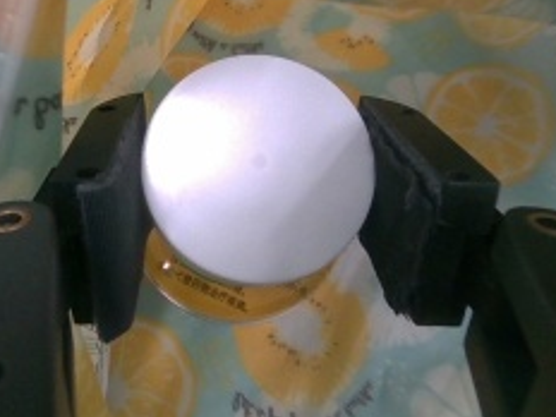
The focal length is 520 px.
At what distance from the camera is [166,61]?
0.664 feet

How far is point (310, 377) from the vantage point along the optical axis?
0.590 ft

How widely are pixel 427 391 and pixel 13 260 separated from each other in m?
0.158

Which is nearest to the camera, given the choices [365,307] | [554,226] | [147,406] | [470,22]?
[554,226]

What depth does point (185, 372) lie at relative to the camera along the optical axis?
17.4 cm

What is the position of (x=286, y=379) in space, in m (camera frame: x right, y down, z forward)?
(0.002, 0.057, 0.179)

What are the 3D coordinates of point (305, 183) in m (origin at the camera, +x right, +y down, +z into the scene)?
(0.004, -0.004, 0.083)

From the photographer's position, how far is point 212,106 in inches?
3.28

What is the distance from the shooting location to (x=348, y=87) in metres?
0.211

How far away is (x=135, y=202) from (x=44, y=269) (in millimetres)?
27

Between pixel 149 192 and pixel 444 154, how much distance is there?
0.046 m

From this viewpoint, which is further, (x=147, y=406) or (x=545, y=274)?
(x=147, y=406)

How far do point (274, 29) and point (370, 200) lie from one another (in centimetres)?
14.4

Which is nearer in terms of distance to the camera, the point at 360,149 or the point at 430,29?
the point at 360,149

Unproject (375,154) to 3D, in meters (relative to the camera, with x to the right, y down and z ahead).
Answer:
(0.017, -0.009, 0.093)

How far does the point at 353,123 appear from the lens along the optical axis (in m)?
0.089

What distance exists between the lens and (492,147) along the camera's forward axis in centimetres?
21.3

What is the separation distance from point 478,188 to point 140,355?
0.132 meters

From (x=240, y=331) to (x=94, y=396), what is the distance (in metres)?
0.052

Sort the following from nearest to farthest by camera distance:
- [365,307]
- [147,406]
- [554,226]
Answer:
[554,226] < [147,406] < [365,307]

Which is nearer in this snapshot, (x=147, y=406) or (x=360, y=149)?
(x=360, y=149)

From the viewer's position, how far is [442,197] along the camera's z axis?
0.076m

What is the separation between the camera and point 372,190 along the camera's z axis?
0.090m
